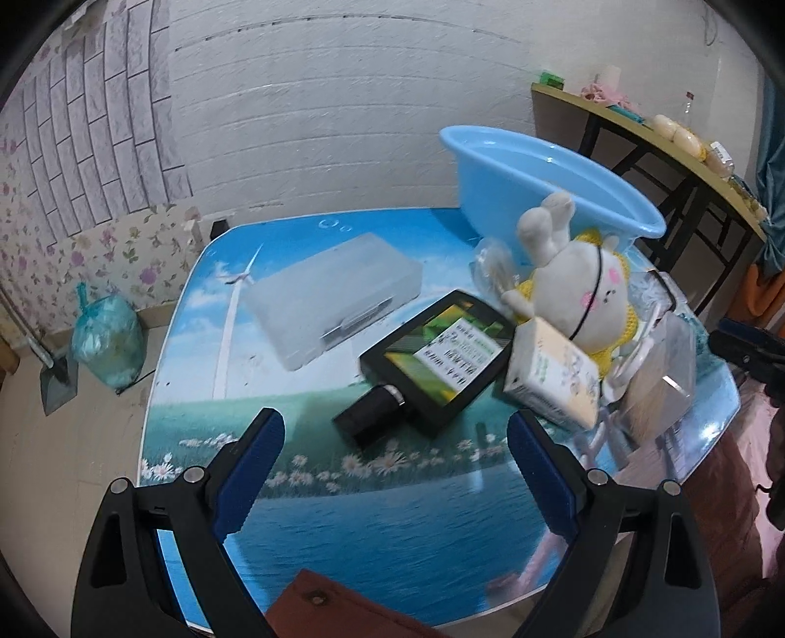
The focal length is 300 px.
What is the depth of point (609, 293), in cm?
15.7
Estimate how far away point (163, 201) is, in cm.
56.5
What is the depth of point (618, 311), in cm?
16.0
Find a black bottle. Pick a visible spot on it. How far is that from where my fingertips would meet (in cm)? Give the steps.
Where the fingertips would meet: pixel (394, 406), depth ≈ 13.1 cm
Black bottle: pixel (369, 411), depth ≈ 14.0 cm
Forward = object depth − fingertip depth = 14.0 − 13.1 = 0.9 cm
Right of the fingertips ≈ -1.2 cm
Down from the fingertips ≈ 0.5 cm
Total distance = √(forward² + right² + down²) = √(0.9² + (-1.2)² + 0.5²) = 1.6 cm
